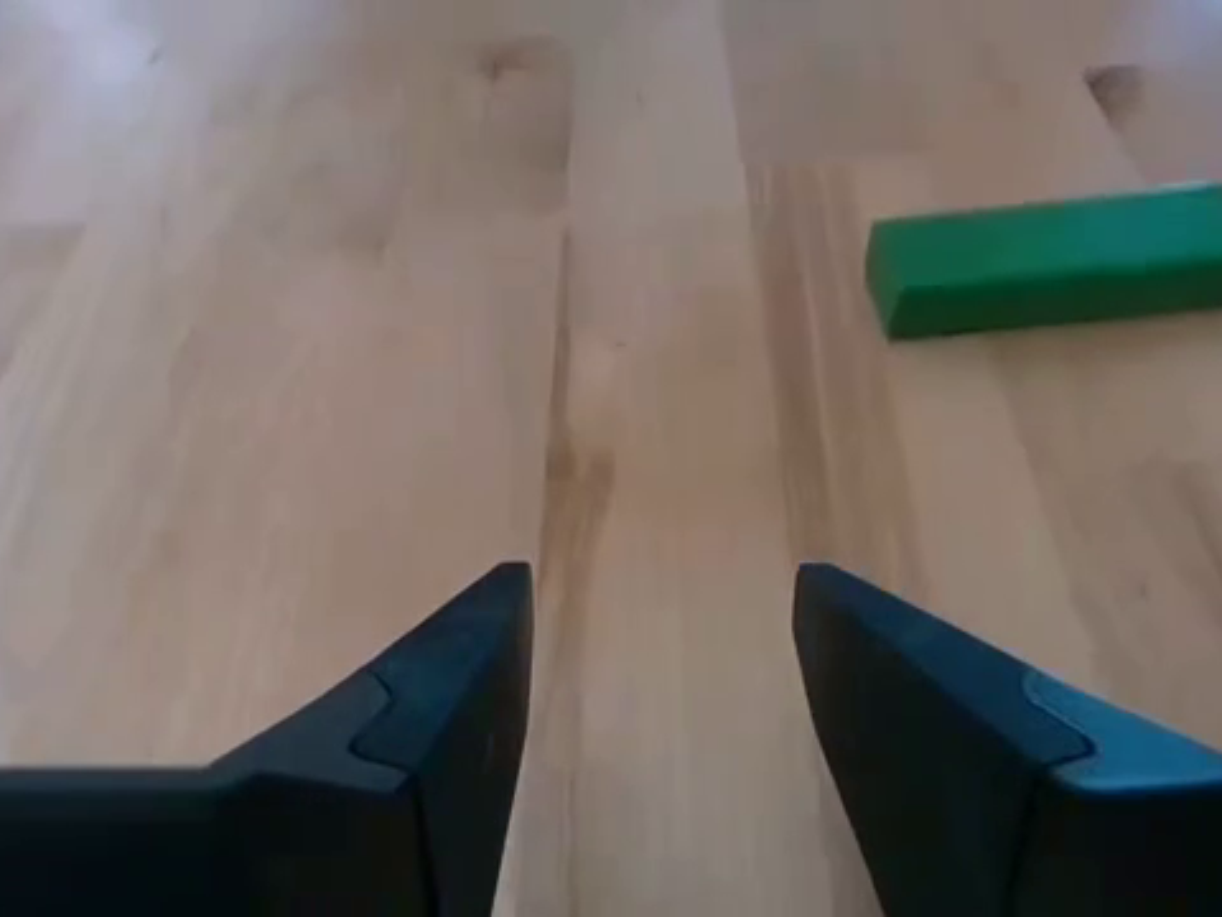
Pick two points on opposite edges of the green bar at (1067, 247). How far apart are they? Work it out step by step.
Physical size ≈ 2.5 cm
Endpoints: (1063, 202), (1074, 319)
Apparent size = √((1074 − 1063)² + (319 − 202)²) = 118 px
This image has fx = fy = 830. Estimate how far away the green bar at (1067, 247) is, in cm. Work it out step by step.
Depth = focal length × physical size / apparent size = 830 × 2.5 / 118 = 17.6 cm
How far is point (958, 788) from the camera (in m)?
0.066
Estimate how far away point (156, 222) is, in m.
0.235
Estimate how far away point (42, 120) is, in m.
0.276
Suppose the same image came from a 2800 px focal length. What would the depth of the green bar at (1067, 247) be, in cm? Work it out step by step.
Depth = focal length × physical size / apparent size = 2800 × 2.5 / 118 = 59.3 cm
